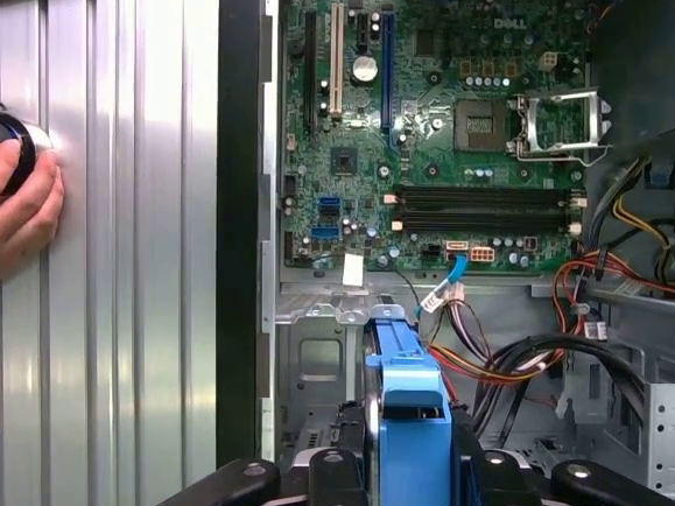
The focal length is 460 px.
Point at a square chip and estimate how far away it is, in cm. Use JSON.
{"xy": [480, 119], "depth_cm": 38.0}
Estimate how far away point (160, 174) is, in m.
0.39
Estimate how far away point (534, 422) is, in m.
0.40
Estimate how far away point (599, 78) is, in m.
0.37
